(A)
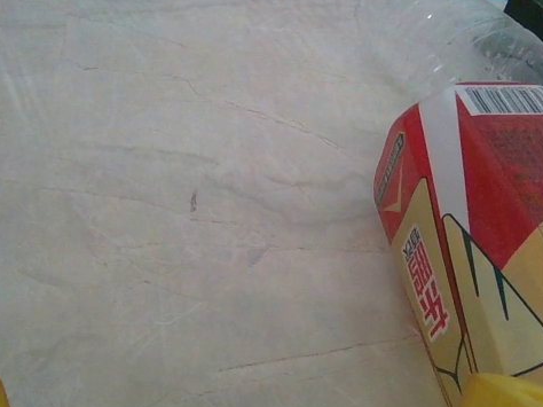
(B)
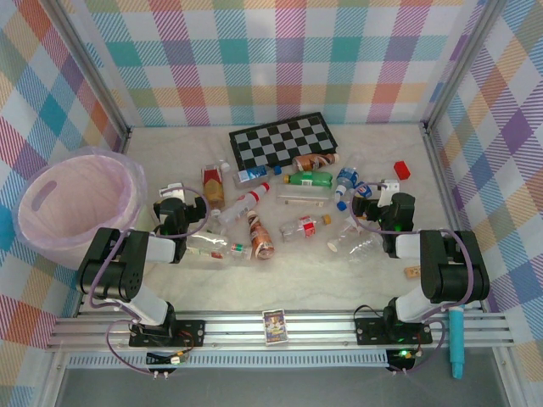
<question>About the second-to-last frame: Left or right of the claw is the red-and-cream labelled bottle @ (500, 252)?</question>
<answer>right</answer>
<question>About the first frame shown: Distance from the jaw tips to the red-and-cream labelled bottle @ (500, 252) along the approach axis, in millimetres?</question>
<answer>39</answer>
